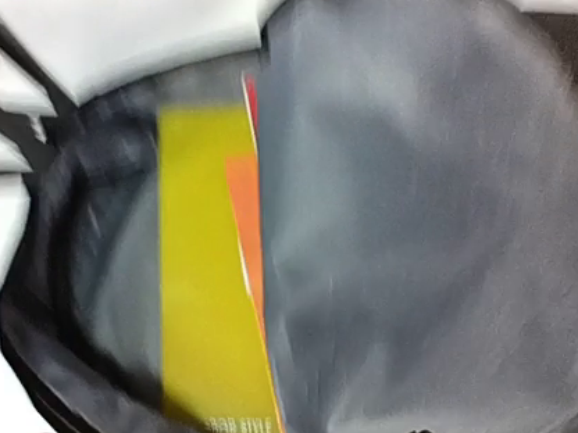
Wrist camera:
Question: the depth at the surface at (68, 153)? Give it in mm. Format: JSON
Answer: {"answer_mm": 291}

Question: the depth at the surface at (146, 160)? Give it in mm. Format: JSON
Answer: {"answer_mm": 313}

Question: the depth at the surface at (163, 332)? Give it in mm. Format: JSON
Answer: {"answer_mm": 292}

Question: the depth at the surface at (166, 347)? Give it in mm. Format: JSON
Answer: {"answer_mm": 290}

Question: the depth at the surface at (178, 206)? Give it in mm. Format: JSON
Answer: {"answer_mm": 307}

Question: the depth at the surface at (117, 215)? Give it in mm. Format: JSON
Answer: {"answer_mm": 307}

